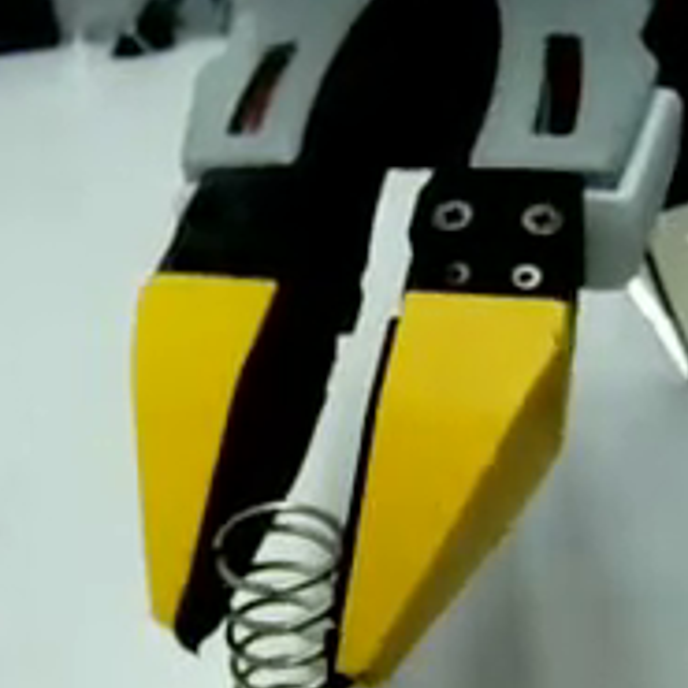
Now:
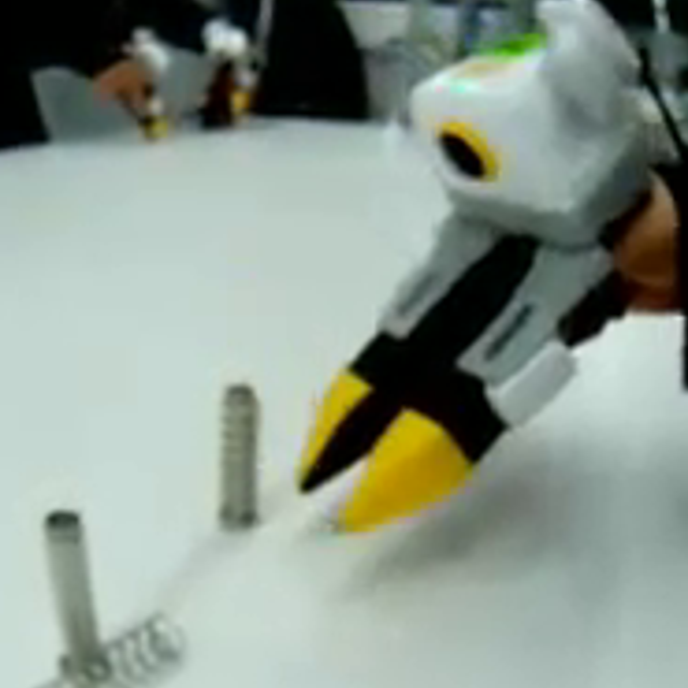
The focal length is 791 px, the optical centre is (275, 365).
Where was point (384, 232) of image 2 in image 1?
[77, 165]
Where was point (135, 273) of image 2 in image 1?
out of view
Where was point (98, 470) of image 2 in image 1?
out of view
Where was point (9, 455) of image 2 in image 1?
out of view
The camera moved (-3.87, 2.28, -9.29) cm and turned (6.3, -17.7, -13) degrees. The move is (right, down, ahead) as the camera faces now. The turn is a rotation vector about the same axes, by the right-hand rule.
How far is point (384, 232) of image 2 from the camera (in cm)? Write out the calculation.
Same point in image 1: (77, 165)
Lens distortion: too large to triangulate
Depth by eye ≈ 78.4 cm
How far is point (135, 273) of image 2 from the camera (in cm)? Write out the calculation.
Same point in image 1: out of view, so can't triangulate
Depth by eye ≈ 61.8 cm
